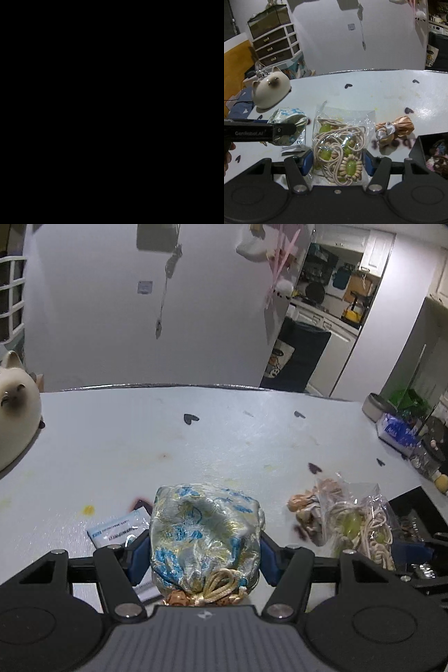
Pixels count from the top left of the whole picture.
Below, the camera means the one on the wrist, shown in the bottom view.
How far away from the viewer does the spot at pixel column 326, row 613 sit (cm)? Around 5.4cm
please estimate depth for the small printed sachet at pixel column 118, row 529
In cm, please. Around 24.3cm
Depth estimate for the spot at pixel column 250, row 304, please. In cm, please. Around 101.6cm
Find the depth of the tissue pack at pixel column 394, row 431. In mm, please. Around 587mm
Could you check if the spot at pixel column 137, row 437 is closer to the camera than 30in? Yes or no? Yes
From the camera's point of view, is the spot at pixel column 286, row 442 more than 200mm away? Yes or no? Yes
